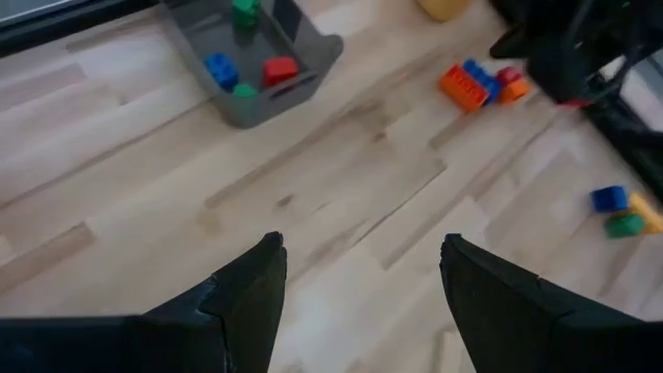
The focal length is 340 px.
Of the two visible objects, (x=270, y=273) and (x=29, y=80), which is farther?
(x=29, y=80)

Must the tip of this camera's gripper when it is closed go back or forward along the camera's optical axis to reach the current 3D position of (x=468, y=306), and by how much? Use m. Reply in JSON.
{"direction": "back", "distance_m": 0.023}

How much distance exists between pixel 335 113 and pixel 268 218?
15.3 centimetres

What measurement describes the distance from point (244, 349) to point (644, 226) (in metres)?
0.596

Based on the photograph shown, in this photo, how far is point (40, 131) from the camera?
0.319 metres

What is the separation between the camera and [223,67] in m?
0.361

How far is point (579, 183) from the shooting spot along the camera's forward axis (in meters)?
0.489

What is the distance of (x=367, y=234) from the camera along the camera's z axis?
0.378 m

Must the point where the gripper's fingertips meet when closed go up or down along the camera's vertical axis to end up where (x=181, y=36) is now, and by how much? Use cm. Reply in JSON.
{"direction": "up", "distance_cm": 16.0}

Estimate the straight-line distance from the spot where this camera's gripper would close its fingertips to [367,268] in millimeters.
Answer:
268

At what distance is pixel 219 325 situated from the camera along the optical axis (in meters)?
0.057

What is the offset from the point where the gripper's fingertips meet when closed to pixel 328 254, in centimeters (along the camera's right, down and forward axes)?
(-1.6, 5.0, 25.1)

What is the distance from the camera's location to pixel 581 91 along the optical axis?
0.307 meters

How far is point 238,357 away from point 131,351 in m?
0.034

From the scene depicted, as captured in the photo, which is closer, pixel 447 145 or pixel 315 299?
pixel 315 299

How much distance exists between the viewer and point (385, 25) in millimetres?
476

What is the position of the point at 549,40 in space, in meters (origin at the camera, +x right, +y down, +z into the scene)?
(0.200, -0.138, 0.309)

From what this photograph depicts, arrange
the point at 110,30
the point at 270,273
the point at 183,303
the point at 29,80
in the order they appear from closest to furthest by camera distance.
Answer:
the point at 183,303, the point at 270,273, the point at 29,80, the point at 110,30

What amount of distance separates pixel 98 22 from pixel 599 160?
0.699 metres

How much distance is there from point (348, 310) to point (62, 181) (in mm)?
303

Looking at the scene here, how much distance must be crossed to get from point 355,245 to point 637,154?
48.0 centimetres

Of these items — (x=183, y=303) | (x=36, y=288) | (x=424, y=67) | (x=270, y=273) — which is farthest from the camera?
(x=424, y=67)

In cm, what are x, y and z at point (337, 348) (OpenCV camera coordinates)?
(0.3, 15.9, 33.5)

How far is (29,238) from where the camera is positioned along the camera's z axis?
0.293 metres

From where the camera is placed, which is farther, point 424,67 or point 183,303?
point 424,67

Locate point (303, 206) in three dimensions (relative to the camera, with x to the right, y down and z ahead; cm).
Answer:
(-3.4, 1.8, 36.8)

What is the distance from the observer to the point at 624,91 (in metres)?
0.573
